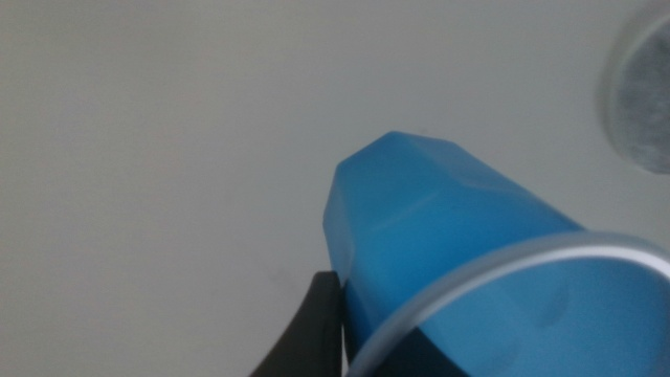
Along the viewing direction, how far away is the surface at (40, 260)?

I'd estimate 22.3 cm.

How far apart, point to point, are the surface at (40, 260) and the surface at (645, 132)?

About 33.0 cm, straight-line.

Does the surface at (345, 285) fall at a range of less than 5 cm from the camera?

Nope

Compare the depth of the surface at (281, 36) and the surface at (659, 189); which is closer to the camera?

It's the surface at (281, 36).

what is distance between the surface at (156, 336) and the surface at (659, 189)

About 29.8 cm apart.

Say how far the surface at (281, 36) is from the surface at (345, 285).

Straight line: 14.7 cm.

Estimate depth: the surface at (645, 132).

Roughly 27.6 cm.

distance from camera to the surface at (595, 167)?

I'd estimate 27.3 cm.

